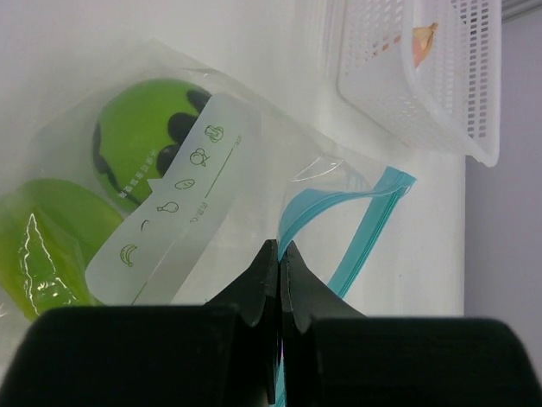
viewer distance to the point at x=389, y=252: 44.0 centimetres.
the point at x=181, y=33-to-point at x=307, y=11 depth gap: 10.0 centimetres.
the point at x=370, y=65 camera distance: 32.6 centimetres.
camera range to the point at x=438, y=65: 51.2 centimetres.
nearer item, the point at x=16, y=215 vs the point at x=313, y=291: The point at x=313, y=291.
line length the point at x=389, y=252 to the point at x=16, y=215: 39.6 centimetres.
